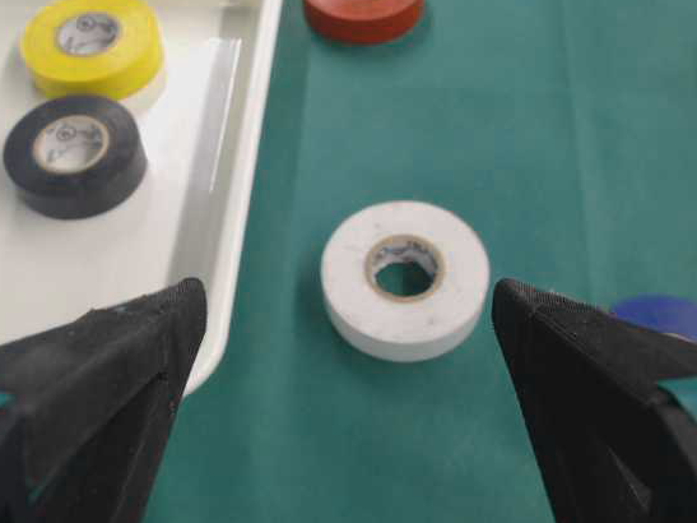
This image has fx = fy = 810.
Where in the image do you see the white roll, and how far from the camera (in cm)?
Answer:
x=404, y=277, 38.9cm
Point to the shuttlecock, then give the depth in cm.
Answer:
no shuttlecock in this image
